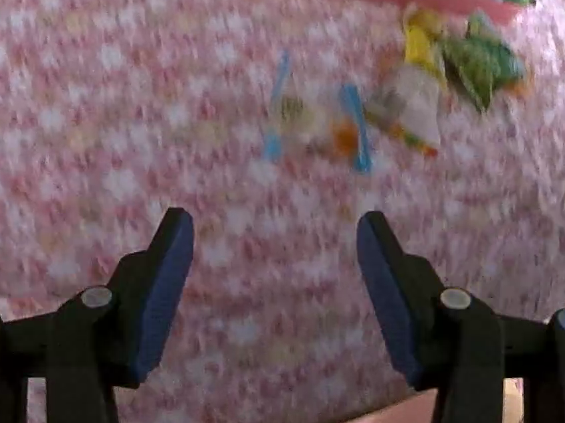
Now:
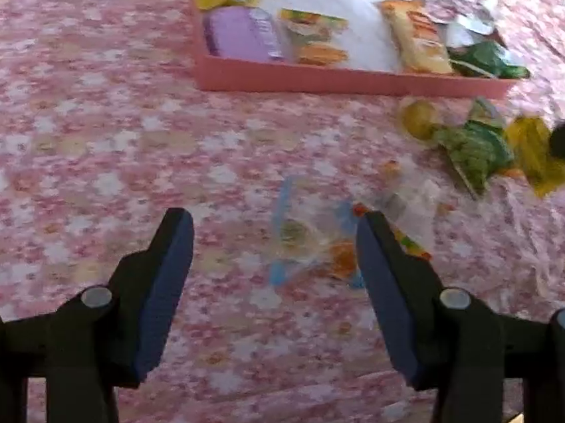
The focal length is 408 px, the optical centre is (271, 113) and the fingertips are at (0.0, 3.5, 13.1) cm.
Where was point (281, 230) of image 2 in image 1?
[281, 106]
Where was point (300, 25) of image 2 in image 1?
out of view
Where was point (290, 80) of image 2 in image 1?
out of view
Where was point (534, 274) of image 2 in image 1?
[536, 189]
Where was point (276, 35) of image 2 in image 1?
out of view
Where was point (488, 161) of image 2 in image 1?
[493, 75]
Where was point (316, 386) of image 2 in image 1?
[312, 264]
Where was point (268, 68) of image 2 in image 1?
out of view
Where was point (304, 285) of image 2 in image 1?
[303, 161]
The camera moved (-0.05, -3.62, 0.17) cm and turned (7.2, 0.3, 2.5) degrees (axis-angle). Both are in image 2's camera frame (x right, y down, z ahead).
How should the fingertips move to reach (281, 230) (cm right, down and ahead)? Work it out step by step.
Same point in image 1: (281, 106)
Lens distortion: small
With the camera's turn undone = (281, 106) rotated by (-7.2, -0.3, -2.5) degrees = (280, 157)
Parallax in y = 157 - 230 = -73 px
Pixels from centre = 157 - 113 = 44 px
Depth = (focal length · move down - pixels from centre · move ahead) / parallax = (408 · (-3.62) - 44 · 0.17) / (-73) = (-1476.96 - 7.48) / (-73) = -1484.44 / (-73) = 20.3 cm
Right of the camera = (x - centre x) · depth / focal length = (281 - 271) · 20.3 / 408 = 0.5 cm
Down from the camera = (y - centre y) · depth / focal length = (230 - 113) · 20.3 / 408 = 5.8 cm
From the fingertips = (right, down, depth) - fingertips = (0.5, 5.8, 20.3) - (0.0, 3.5, 13.1) = (0.5, 2.3, 7.2) cm
Is that point where the fingertips would close? no
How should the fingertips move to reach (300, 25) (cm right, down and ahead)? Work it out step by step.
Same point in image 1: out of view, so can't triangulate
Depth ≈ 27.7 cm
Right of the camera = (x - centre x) · depth / focal length = (300 - 271) · 27.7 / 408 = 2.0 cm
Down from the camera = (y - centre y) · depth / focal length = (25 - 113) · 27.7 / 408 = -6.0 cm
From the fingertips = (right, down, depth) - fingertips = (2.0, -6.0, 27.7) - (0.0, 3.5, 13.1) = (2.0, -9.5, 14.6) cm
Is that point where the fingertips would close? no
